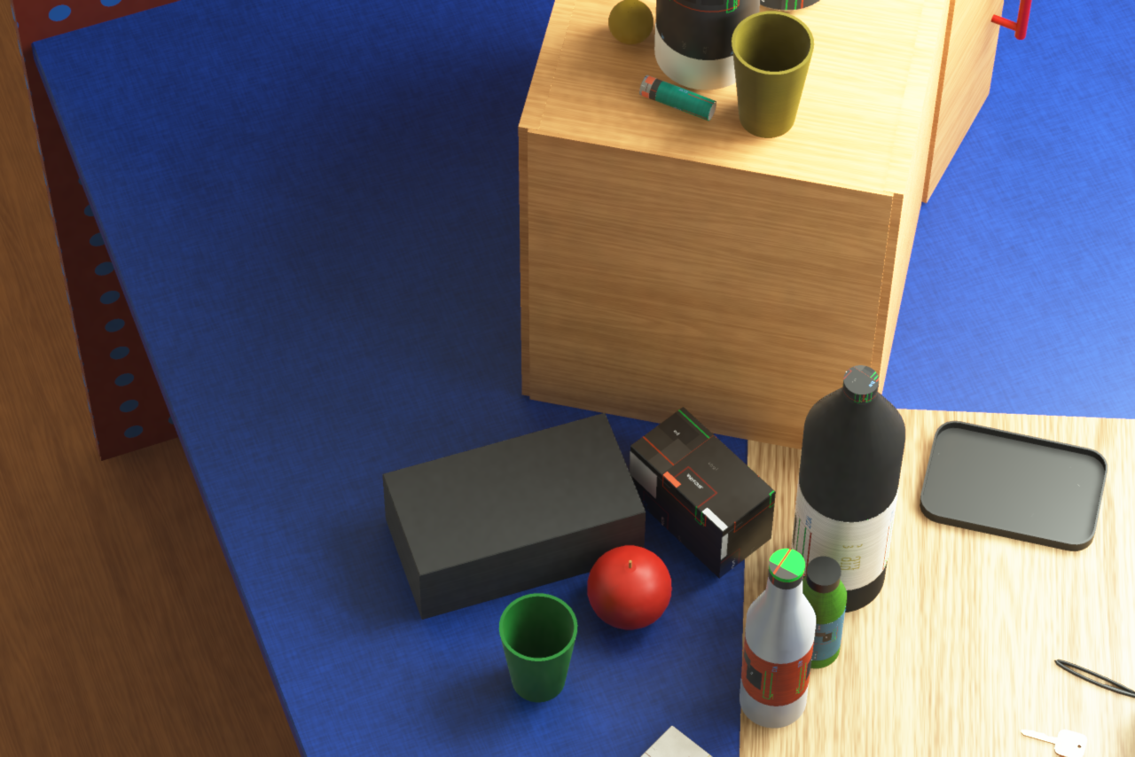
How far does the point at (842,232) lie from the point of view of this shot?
3.04 metres
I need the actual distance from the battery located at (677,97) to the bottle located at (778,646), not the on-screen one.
0.48 metres
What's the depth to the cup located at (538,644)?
3.18 metres
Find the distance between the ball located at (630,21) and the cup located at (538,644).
0.57 metres
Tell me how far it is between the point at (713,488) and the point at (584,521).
0.12 metres
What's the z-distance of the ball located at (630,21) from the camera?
3.05 metres
